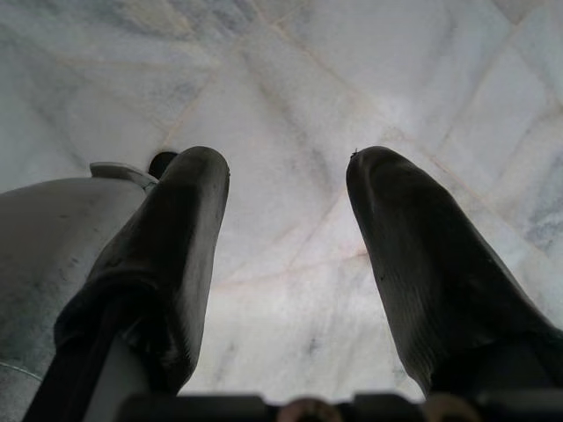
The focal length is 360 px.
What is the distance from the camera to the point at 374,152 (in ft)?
0.31

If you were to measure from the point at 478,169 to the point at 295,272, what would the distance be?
0.41 metres

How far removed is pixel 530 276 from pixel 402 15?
1.951 feet

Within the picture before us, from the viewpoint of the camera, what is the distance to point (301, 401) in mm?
58

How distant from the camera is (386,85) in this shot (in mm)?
626

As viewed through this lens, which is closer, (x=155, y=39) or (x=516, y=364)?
(x=516, y=364)

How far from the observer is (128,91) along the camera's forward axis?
1.842 feet

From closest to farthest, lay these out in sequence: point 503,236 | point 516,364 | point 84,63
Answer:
point 516,364 → point 84,63 → point 503,236

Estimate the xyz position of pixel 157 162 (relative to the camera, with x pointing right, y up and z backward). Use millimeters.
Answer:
(-207, 72, -582)

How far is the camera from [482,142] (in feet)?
2.21

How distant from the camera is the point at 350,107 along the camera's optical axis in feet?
2.04

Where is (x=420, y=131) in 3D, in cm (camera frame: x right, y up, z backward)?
(25.7, 13.8, -65.0)

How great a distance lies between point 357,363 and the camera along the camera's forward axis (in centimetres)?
69.5

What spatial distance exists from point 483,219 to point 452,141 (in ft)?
0.57

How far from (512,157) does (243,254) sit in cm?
56.1

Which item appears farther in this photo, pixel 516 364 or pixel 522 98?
pixel 522 98

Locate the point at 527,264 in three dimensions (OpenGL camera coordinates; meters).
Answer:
(0.519, -0.124, -0.735)

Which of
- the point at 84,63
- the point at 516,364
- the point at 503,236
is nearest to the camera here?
the point at 516,364

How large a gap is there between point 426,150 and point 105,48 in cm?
57.8

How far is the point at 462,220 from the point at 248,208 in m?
0.56

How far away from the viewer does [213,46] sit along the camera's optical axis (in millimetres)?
569

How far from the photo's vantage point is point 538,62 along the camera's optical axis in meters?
0.67
